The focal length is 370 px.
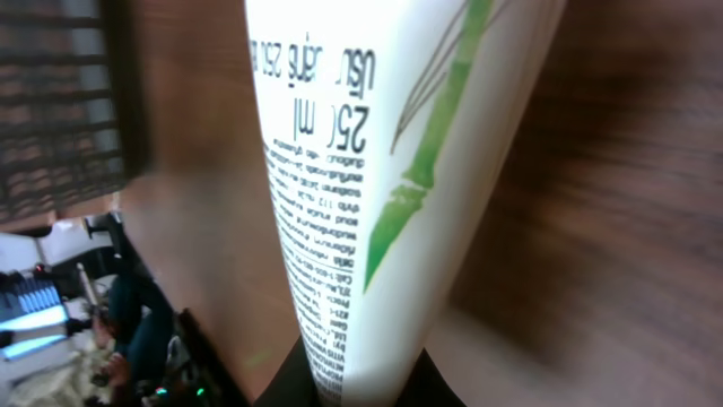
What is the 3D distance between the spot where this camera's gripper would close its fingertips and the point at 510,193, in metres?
0.081

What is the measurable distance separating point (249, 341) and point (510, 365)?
300mm

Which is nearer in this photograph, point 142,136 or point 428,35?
point 428,35

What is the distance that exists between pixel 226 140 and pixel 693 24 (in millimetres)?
293

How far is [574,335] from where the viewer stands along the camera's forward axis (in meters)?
0.131

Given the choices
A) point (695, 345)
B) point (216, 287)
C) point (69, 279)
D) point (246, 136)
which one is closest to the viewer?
point (695, 345)

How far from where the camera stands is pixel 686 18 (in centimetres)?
9.3

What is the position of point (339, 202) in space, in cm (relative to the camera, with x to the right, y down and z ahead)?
(-0.3, 0.0, 5.6)

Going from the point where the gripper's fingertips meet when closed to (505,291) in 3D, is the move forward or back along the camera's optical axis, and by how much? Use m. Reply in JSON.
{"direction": "forward", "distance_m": 0.054}

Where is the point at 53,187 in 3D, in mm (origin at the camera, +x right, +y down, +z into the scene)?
(-362, -18, 431)

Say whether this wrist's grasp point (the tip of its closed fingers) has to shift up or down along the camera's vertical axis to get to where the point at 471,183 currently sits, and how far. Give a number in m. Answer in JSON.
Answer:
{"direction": "up", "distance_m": 0.038}

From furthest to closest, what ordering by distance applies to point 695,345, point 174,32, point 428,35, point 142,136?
point 142,136
point 174,32
point 695,345
point 428,35

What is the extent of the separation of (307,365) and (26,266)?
398.8 cm

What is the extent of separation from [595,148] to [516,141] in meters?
0.025

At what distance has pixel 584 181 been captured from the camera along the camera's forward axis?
0.387 feet

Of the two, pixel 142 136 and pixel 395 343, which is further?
pixel 142 136

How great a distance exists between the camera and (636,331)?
116 mm

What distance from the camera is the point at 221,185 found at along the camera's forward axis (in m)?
0.339

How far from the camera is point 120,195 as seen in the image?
0.752 m

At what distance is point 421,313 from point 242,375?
42.7 centimetres

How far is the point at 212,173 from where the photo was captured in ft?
1.147

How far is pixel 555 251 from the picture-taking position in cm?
13.0

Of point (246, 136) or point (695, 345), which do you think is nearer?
point (695, 345)

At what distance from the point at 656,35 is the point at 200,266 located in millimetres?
462

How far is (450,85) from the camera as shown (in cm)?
5.1

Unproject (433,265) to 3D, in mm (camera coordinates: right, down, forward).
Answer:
(12, 10, 61)

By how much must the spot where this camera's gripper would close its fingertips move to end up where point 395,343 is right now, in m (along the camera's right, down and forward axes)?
(0.007, -0.011, -0.032)
